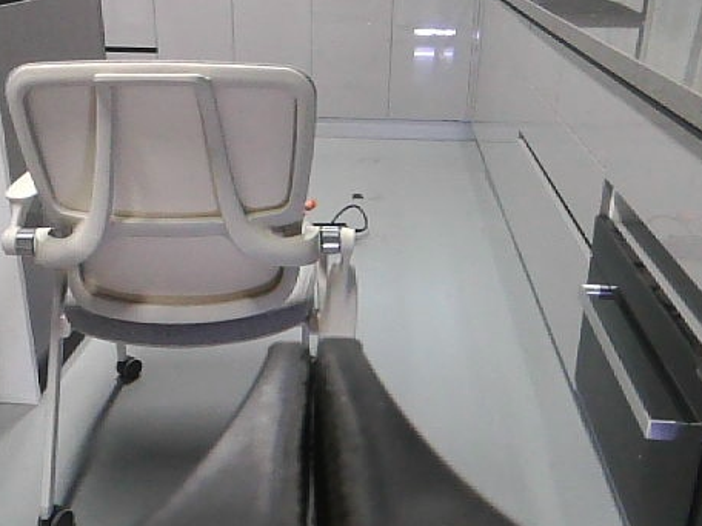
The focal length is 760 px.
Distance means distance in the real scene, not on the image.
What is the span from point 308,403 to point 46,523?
141.0cm

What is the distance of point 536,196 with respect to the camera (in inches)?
82.85

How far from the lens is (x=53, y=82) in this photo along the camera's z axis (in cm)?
98.2

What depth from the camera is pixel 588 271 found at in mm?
1505

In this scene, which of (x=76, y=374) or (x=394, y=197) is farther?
(x=394, y=197)

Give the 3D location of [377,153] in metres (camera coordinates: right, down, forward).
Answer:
(0.126, -0.513, 3.522)

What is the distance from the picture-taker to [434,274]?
233.1 cm

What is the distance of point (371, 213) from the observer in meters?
2.805

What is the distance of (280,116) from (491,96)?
2.199m

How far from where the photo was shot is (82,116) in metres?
1.011

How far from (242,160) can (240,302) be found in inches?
9.85

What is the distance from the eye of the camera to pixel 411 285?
226.1 cm

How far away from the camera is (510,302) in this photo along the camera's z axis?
2.168m

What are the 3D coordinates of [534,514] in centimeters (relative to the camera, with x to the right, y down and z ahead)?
(32.9, 45.1, 142.8)

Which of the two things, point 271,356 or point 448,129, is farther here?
point 448,129

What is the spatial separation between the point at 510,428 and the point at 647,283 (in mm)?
591

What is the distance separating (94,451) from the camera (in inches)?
61.44

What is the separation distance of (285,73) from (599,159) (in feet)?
2.273

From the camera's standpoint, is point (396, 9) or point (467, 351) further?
point (396, 9)

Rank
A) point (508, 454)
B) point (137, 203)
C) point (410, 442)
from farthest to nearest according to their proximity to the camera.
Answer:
point (508, 454), point (137, 203), point (410, 442)

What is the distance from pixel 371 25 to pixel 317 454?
3649 mm

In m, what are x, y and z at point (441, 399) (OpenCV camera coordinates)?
(0.201, 0.305, 1.743)

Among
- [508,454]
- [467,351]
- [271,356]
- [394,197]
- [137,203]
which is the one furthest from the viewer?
[394,197]
